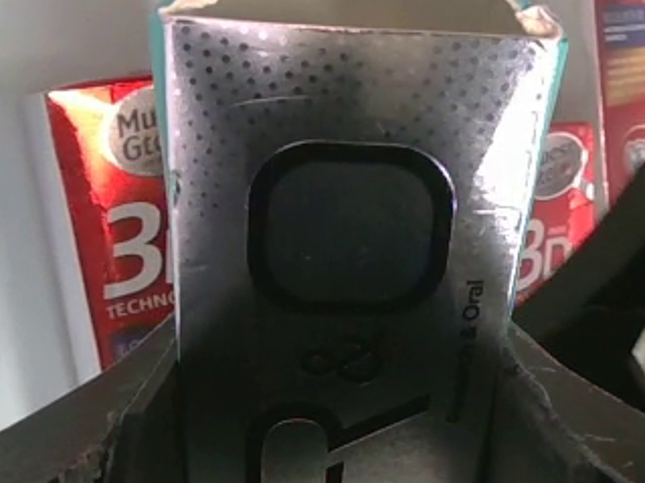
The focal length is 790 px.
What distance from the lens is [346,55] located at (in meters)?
0.085

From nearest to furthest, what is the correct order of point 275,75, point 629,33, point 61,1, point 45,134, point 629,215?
point 275,75 → point 629,215 → point 45,134 → point 61,1 → point 629,33

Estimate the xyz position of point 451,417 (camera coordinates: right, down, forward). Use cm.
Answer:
(1.8, 2.4, 10.8)

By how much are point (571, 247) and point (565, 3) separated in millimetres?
104

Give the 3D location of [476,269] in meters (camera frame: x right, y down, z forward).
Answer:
(0.019, 0.003, 0.098)

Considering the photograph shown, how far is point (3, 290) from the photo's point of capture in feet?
0.855

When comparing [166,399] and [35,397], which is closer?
[166,399]

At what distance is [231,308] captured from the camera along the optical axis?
9.9 cm

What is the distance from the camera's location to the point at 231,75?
86 mm

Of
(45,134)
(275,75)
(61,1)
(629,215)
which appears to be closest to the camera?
(275,75)

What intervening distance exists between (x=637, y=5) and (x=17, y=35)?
0.250 m

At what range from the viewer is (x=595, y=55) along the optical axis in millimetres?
326

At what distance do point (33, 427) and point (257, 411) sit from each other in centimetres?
2.8

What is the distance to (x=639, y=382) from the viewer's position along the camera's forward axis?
19.6cm

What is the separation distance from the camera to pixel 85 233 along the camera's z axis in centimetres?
23.3

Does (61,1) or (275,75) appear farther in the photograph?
(61,1)

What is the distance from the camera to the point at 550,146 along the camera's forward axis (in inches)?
12.60

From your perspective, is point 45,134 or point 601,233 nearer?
point 601,233

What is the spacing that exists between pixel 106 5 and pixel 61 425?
0.678ft

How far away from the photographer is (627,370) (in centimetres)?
19.4

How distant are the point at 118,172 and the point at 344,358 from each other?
15.2 cm

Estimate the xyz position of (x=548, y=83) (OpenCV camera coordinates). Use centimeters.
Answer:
(2.6, -1.8, 8.9)
